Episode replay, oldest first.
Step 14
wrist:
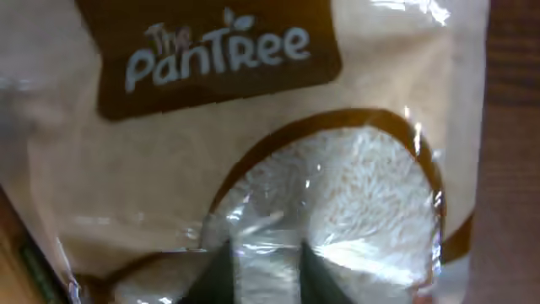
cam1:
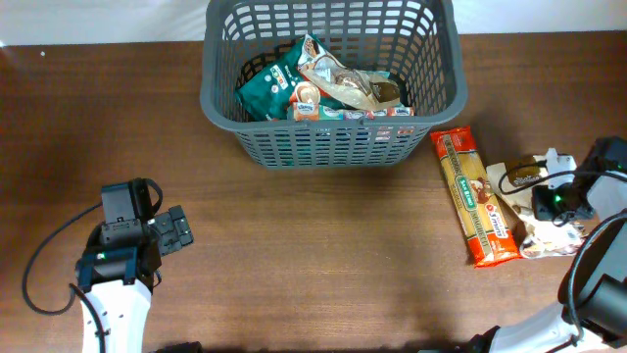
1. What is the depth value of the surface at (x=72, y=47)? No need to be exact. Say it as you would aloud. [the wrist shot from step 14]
Nine centimetres.
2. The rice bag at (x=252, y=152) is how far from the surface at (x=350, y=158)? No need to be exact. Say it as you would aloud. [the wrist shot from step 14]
Four centimetres.
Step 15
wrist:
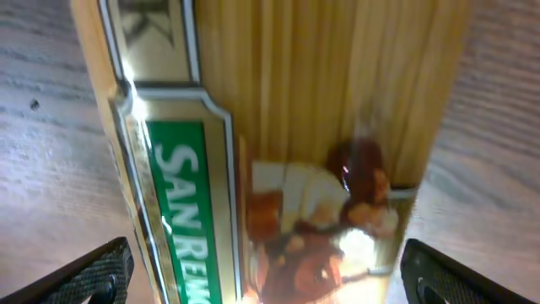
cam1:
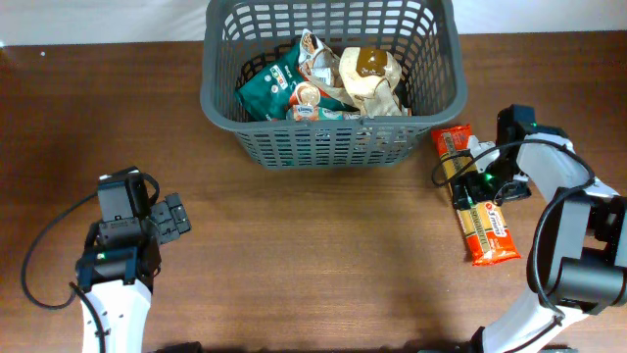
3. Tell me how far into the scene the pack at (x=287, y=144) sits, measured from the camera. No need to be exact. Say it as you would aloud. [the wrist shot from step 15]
Six centimetres.
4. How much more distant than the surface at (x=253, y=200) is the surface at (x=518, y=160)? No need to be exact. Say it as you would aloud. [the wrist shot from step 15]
Three centimetres.
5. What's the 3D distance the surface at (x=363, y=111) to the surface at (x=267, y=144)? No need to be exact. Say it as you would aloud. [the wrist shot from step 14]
Four centimetres.
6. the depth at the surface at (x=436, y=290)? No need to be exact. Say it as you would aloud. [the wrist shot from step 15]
Eight centimetres.
